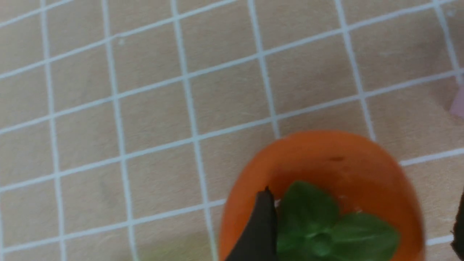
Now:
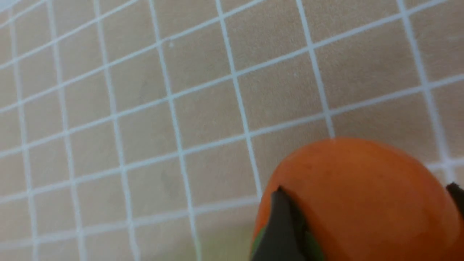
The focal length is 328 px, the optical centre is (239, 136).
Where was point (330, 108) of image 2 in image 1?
[276, 113]
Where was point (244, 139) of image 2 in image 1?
[192, 143]
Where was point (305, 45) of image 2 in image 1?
[256, 51]
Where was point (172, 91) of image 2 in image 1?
[118, 91]
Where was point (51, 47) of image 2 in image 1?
out of view
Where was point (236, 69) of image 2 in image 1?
[188, 71]
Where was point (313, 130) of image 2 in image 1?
[260, 134]
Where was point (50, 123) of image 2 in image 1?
out of view
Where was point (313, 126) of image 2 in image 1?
[261, 130]
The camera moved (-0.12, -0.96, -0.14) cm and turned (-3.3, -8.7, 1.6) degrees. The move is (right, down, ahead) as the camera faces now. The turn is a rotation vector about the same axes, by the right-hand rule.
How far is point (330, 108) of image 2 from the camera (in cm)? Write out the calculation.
Match in image 1: (276, 113)
Lens distortion: small
With the camera's turn undone = (276, 113) rotated by (3.3, 8.7, -1.6) degrees = (327, 91)
Shift in y = 91 - 108 = -17 px
Pixels from centre = 91 - 136 = -45 px
Depth = (focal length * move down - pixels from centre * move ahead) / shift = (328 * (-0.96) - (-45) * (-0.14)) / (-17) = (-314.88 - 6.3) / (-17) = -321.18 / (-17) = 18.9 cm
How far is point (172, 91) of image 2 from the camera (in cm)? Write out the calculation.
Match in image 1: (118, 91)
Lens distortion: small
With the camera's turn undone = (118, 91) rotated by (3.3, 8.7, -1.6) degrees = (170, 77)
Shift in y = 77 - 91 = -14 px
Pixels from centre = 77 - 136 = -59 px
Depth = (focal length * move down - pixels from centre * move ahead) / shift = (328 * (-0.96) - (-59) * (-0.14)) / (-14) = (-314.88 - 8.26) / (-14) = -323.14 / (-14) = 23.1 cm
